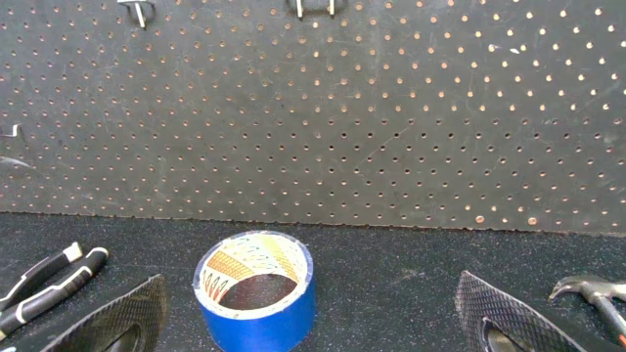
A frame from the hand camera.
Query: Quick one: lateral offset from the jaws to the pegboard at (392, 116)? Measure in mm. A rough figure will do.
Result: Roughly 74 mm right.
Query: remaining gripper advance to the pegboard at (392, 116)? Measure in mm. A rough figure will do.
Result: 229 mm more.
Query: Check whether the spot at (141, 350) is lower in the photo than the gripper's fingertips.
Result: Yes.
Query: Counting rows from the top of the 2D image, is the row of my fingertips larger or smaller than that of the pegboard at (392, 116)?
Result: The row number is larger for the fingertips.
